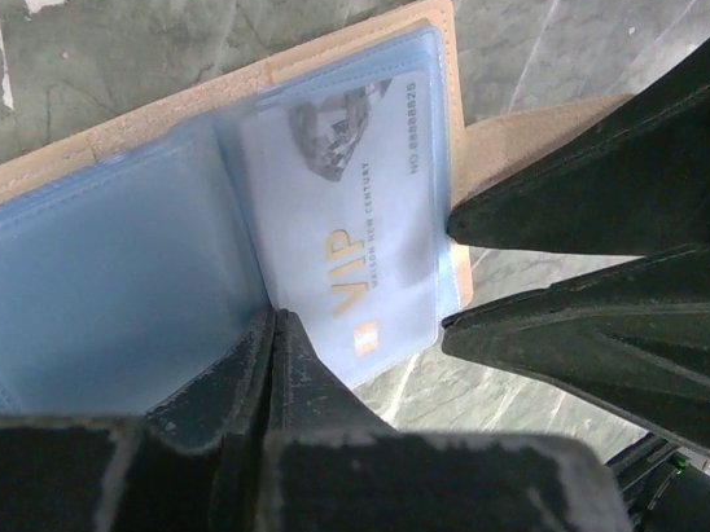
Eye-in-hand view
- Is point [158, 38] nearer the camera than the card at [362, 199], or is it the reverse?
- Point [158, 38] sits closer.
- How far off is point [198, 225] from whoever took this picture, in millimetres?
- Estimated at 124 millimetres.
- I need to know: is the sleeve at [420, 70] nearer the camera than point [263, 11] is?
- No
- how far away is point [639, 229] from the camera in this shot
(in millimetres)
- About 166 millimetres.
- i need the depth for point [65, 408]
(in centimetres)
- Roughly 11.7 centimetres from the viewpoint.
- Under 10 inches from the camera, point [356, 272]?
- Yes
